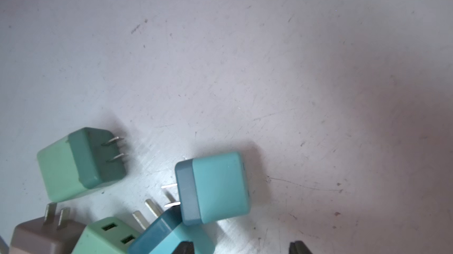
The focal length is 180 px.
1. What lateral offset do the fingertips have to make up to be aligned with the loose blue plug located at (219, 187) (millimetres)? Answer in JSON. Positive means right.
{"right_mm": -18}
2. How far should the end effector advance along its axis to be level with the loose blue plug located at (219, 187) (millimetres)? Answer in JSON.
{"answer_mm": 31}
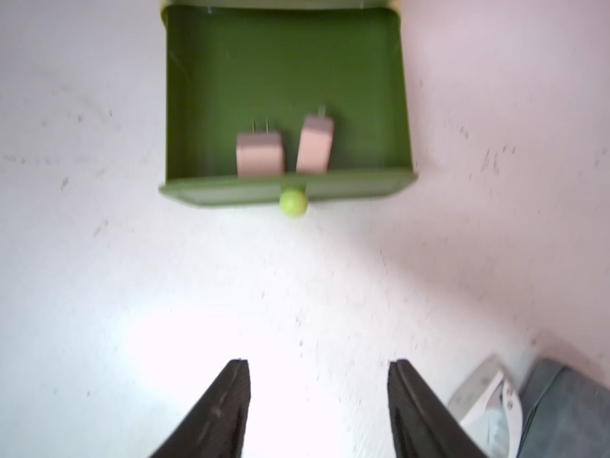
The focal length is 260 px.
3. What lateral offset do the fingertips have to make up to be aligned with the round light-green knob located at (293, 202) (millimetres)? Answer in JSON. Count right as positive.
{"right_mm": -26}
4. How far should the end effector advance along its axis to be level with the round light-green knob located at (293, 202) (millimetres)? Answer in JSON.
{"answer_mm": 129}
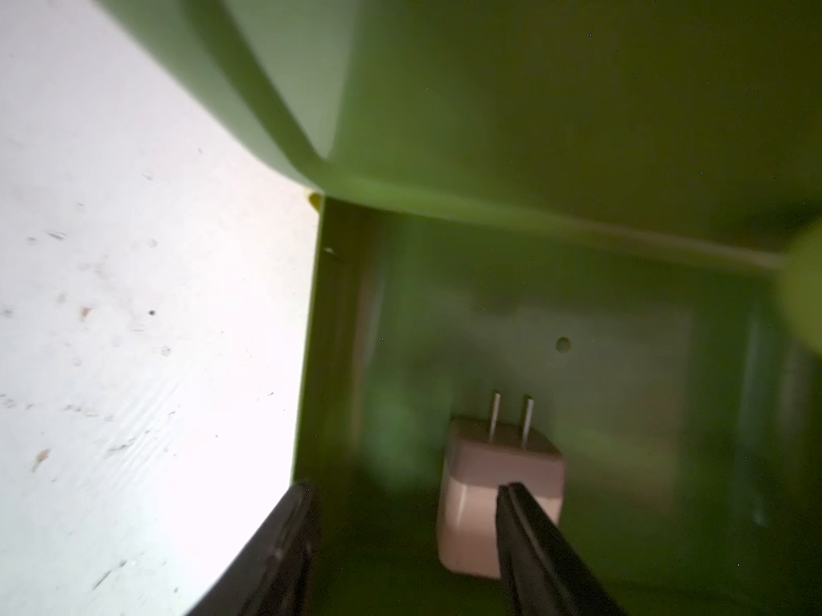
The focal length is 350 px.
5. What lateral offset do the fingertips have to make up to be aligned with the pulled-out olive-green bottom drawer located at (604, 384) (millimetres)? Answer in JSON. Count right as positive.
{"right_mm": 81}
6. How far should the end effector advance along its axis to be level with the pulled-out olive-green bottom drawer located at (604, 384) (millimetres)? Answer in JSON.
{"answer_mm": 59}
